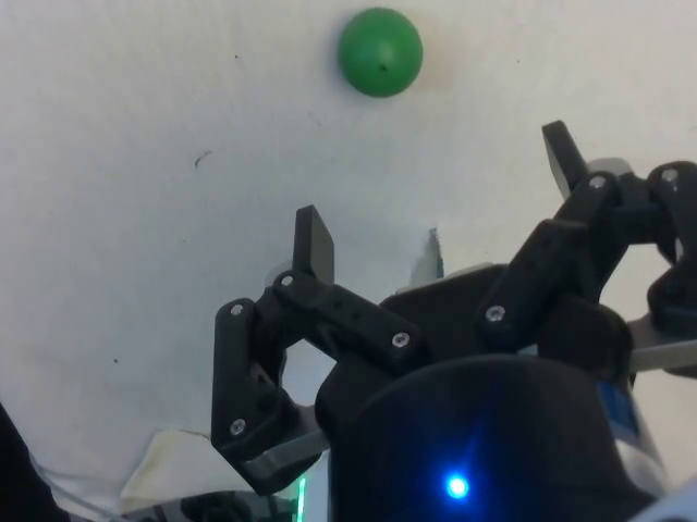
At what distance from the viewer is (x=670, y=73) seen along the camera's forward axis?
36.7cm

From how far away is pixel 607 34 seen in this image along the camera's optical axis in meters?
0.35

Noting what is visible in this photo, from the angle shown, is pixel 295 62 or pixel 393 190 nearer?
pixel 295 62

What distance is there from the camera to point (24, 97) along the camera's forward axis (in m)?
0.40

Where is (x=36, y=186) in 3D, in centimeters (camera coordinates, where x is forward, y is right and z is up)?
(43.8, -20.6, 5.7)

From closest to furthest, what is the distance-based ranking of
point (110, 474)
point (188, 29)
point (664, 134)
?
point (188, 29) → point (664, 134) → point (110, 474)

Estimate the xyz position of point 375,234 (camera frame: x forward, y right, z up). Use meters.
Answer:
(0.447, 0.017, 0.026)

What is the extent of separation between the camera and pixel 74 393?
57.4cm

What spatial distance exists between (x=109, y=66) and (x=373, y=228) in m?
0.19

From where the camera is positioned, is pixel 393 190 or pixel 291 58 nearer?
pixel 291 58

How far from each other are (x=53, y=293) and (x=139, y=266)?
0.08 m

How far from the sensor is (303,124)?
1.306 feet

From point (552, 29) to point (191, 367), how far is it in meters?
0.37

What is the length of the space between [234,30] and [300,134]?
6.9 cm

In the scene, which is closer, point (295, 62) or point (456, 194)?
point (295, 62)

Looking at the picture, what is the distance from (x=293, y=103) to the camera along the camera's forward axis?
1.278 ft

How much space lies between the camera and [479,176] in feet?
1.36

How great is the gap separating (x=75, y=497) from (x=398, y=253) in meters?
0.44

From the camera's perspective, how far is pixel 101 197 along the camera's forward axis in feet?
1.45

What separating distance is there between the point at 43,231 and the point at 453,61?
0.30 meters

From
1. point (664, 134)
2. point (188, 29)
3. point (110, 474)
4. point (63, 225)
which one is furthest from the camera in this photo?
point (110, 474)

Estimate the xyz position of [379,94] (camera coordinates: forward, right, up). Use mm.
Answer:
(346, 15, 93)

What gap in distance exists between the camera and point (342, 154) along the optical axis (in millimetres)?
410
